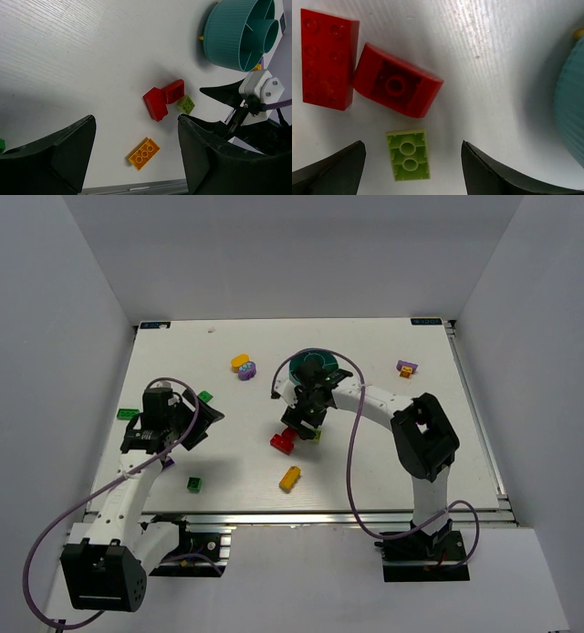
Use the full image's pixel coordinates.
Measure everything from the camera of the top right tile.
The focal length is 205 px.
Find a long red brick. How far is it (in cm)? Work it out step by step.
Location: (327, 58)
Edges: (321, 106), (330, 15)
Span in the image = √((330 − 321)² + (106 − 15)²) = 91 px
Real span ≈ 6.3 cm
Distance from the camera = focal length × real span ÷ span in the image = 205 × 6.3 ÷ 91 = 14.2 cm
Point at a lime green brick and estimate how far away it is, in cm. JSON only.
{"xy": [407, 155], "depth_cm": 16.6}
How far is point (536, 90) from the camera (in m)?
0.162
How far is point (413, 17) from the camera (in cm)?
14.1
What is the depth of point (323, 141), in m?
0.188
